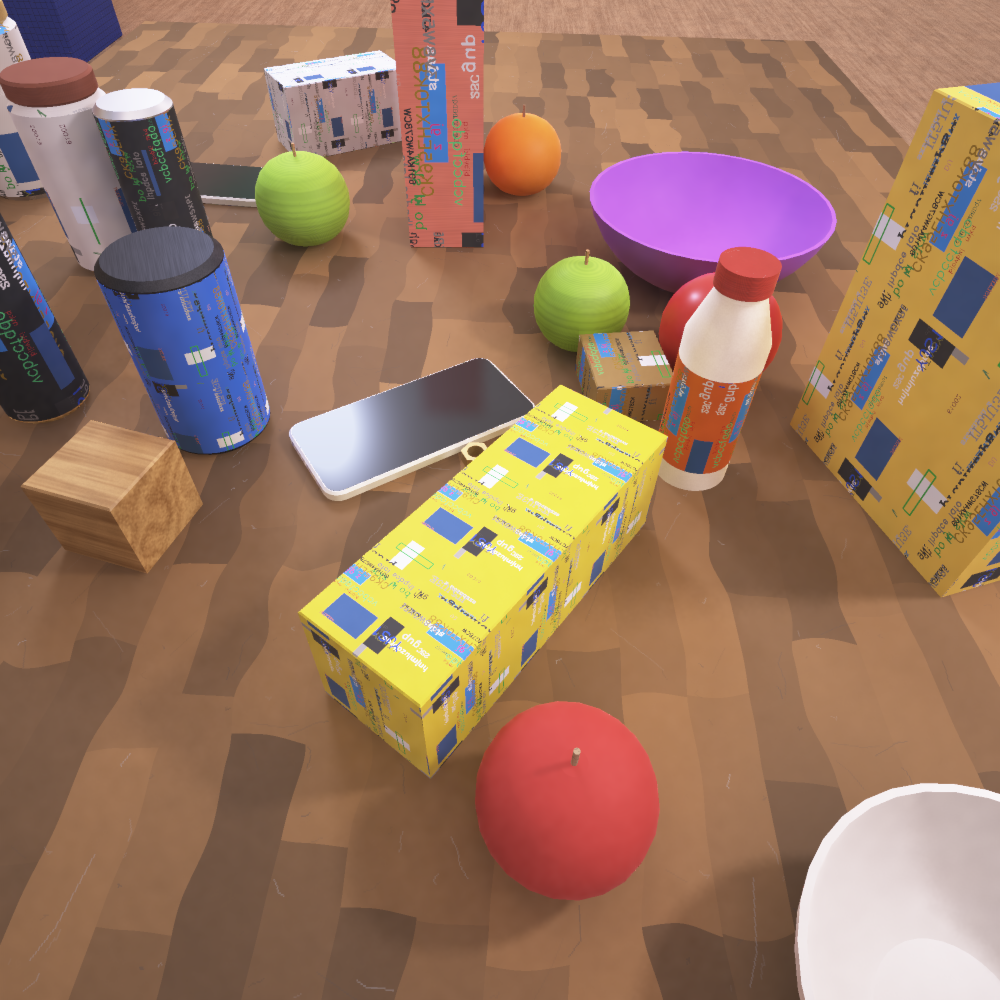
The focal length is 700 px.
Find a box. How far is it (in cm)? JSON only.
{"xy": [482, 574], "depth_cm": 30.0}
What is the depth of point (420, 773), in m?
0.31
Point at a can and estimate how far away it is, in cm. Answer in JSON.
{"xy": [186, 336], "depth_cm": 38.0}
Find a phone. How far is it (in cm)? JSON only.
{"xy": [407, 427], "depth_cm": 45.5}
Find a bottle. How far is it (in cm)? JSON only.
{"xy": [718, 369], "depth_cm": 36.6}
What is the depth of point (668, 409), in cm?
41.0
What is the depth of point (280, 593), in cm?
37.7
